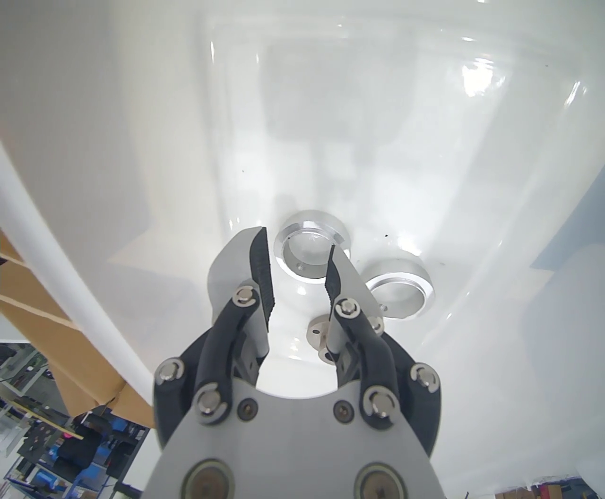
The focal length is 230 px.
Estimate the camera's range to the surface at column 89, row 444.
The surface at column 89, row 444 lies at roughly 3056 mm from the camera.
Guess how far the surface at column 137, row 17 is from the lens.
Looking through the camera, the surface at column 137, row 17 is about 102 mm away.
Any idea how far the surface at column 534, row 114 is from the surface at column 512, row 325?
From the surface at column 534, row 114 to the surface at column 512, row 325 it is 150 mm.
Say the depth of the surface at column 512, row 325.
The depth at the surface at column 512, row 325 is 163 mm.
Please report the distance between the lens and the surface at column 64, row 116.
The camera sees the surface at column 64, row 116 at a depth of 135 mm.
